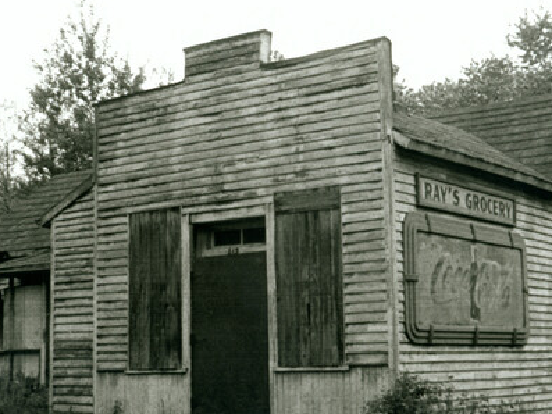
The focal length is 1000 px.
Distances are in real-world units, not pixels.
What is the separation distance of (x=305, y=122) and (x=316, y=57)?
830 mm

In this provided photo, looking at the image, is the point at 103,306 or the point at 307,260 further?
the point at 103,306

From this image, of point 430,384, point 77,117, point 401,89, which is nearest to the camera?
point 430,384

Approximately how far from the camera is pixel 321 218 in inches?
485

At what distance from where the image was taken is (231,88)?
13.4 meters

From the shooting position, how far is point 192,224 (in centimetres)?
1371

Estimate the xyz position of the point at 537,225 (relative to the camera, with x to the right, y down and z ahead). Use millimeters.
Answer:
(4061, 293, 15418)

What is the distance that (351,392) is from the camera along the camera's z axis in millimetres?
11787

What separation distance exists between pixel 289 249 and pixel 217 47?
3.06 m

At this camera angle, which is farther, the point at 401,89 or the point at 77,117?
the point at 401,89

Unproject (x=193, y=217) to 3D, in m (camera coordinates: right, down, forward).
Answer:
(-1.10, 0.14, 13.65)

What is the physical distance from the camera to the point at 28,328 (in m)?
20.9

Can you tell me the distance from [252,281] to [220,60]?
303cm

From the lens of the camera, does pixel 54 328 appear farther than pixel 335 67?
Yes

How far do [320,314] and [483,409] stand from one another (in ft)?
8.10

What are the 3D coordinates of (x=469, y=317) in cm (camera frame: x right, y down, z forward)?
(254, 145, 1311)

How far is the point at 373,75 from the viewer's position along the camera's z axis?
39.3 feet

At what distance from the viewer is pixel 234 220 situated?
13325 mm

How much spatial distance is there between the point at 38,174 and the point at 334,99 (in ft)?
95.6

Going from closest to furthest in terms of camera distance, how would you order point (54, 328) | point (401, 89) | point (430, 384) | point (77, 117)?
1. point (430, 384)
2. point (54, 328)
3. point (77, 117)
4. point (401, 89)

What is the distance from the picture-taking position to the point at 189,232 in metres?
13.7

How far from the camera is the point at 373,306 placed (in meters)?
11.7

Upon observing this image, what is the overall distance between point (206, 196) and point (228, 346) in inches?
79.5
